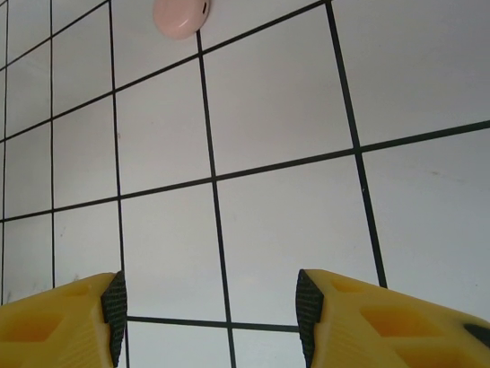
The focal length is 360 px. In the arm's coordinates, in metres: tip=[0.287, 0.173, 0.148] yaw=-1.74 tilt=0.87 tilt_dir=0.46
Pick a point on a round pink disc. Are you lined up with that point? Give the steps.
Round pink disc: pixel (181, 7)
Spot straight below the gripper: (345, 256)
Gap right in the picture ≈ -0.097 m
Gap up in the picture ≈ 0.184 m
Picture right, in the arm's axes = (cos(yaw), sin(yaw)) = (cos(-1.74), sin(-1.74)) = (-0.168, -0.986)
Picture up, in the arm's axes = (-sin(yaw), cos(yaw)) = (0.986, -0.168)
Move = gap right × picture right + gap up × picture up = -0.097 × (-0.168, -0.986) + 0.184 × (0.986, -0.168) = (0.198, 0.065) m
Goal = tip + move = (0.287, 0.173) + (0.198, 0.065) = (0.485, 0.238) m
Distance to move = √(0.198² + 0.065²) = 0.208 m
Lined up (within 0.02 m)? 0.208 ≥ 0.02, so no
